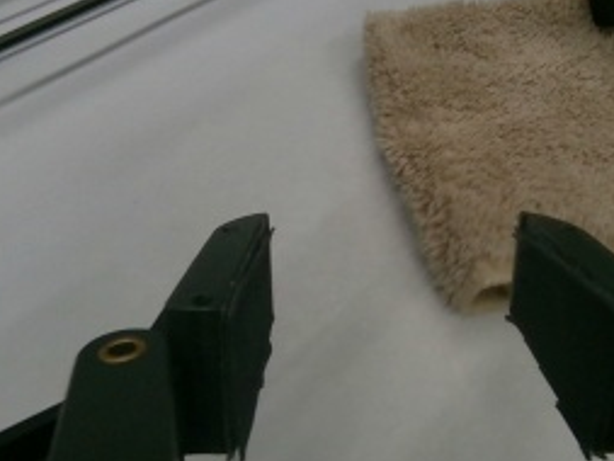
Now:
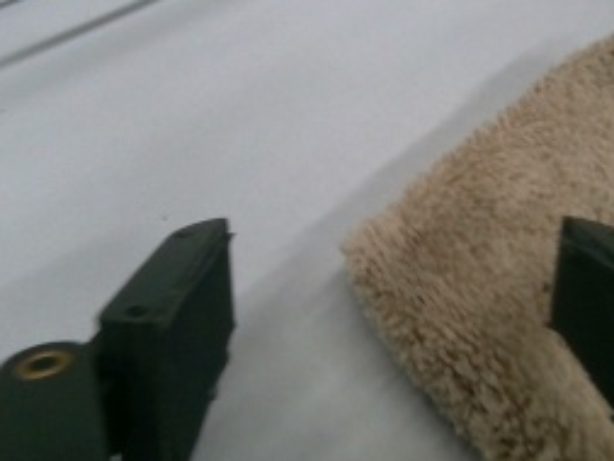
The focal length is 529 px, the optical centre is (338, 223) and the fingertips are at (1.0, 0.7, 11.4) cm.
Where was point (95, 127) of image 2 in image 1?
[78, 143]
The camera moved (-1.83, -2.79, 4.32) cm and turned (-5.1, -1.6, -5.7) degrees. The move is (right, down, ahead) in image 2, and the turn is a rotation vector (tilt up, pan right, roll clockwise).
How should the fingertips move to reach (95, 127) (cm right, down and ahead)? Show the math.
Same point in image 1: (78, 143)
Lens distortion: small
Corrected for the turn = (78, 143) rotated by (5.1, 1.6, 5.7) degrees = (103, 70)
Shift in y = 70 - 127 = -57 px
Pixels from centre = 70 - 223 = -153 px
Depth = (focal length × move down - pixels from centre × move ahead) / shift = (529 × (-2.79) - (-153) × 4.32) / (-57) = (-1475.91 - (-660.96)) / (-57) = -814.95 / (-57) = 14.3 cm
Right of the camera = (x - centre x) × depth / focal length = (95 - 338) × 14.3 / 529 = -6.6 cm
Down from the camera = (y - centre y) × depth / focal length = (127 - 223) × 14.3 / 529 = -2.6 cm
Offset = (right, down, depth) - fingertips = (-6.6, -2.6, 14.3) - (1.0, 0.7, 11.4) = (-7.6, -3.3, 2.9) cm
Between the fingers? no
